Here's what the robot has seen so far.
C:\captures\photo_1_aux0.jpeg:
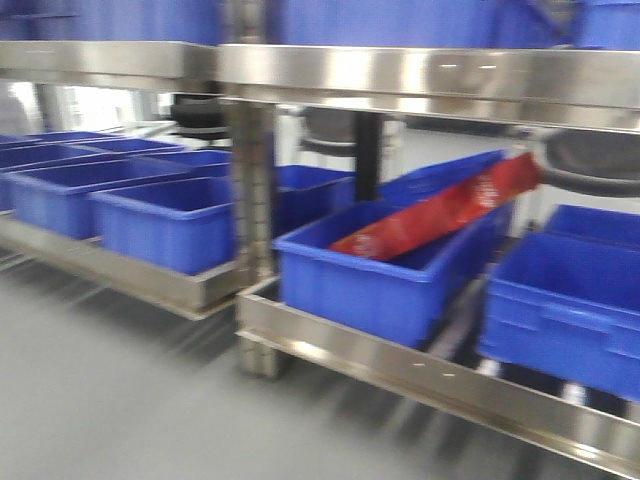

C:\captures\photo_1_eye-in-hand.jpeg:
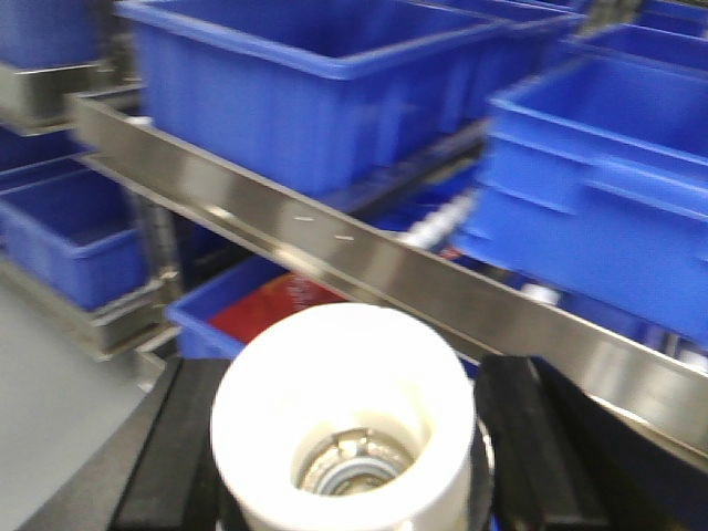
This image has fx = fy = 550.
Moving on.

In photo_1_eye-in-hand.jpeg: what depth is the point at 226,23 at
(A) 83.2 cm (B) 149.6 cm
(A)
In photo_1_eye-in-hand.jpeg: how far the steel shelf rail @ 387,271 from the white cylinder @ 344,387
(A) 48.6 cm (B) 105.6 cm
(A)
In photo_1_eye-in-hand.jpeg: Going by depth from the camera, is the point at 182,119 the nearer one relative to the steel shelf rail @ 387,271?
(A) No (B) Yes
(A)
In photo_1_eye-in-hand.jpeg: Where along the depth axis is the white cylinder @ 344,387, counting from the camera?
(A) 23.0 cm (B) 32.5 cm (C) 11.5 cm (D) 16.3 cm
(C)
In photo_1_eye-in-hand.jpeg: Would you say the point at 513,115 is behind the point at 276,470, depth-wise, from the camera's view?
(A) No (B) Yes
(B)
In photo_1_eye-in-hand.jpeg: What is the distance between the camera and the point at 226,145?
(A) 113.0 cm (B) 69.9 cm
(B)
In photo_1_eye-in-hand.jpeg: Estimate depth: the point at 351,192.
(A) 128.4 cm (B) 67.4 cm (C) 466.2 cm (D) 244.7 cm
(B)
